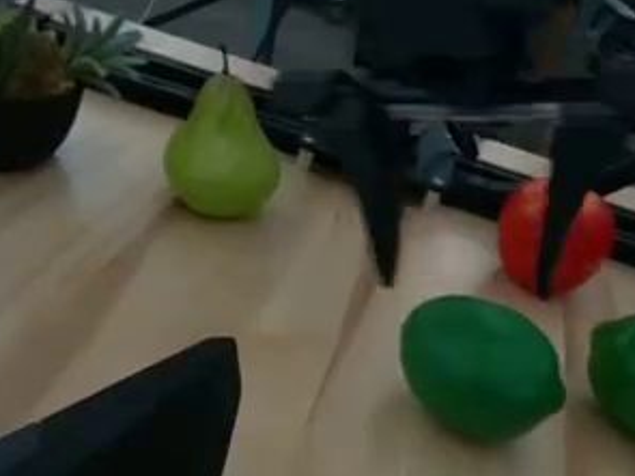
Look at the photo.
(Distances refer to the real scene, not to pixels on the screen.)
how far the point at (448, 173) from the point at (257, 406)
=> I'd say 291 mm.
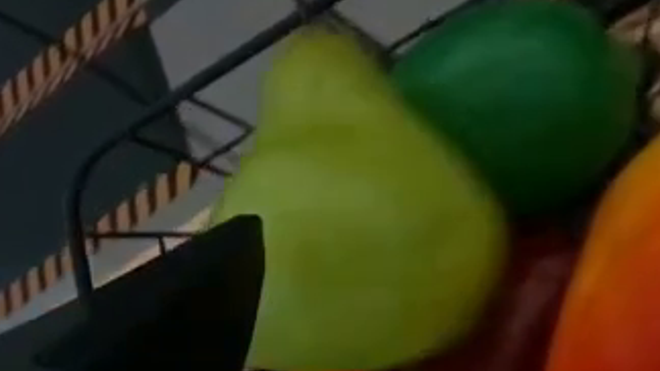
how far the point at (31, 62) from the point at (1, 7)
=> I'd say 262 mm.
